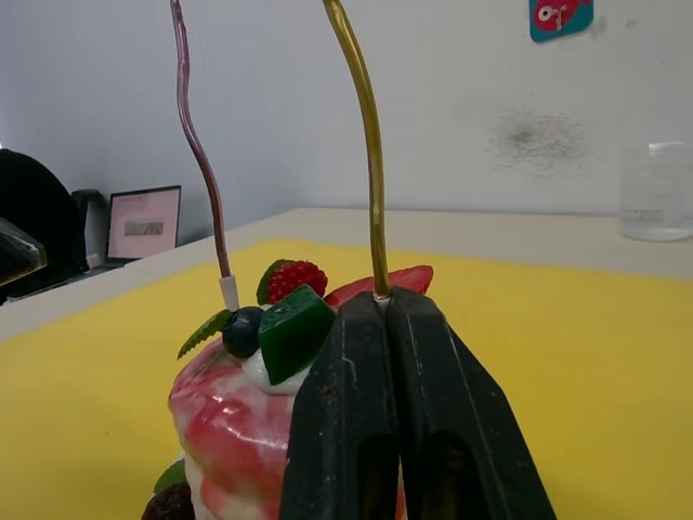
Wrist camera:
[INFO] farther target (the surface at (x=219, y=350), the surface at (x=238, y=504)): the surface at (x=219, y=350)
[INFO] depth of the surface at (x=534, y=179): 0.612 m
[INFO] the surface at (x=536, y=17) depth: 0.551 m
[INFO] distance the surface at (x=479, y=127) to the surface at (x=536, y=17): 0.158 m
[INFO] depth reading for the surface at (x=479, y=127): 0.644 m
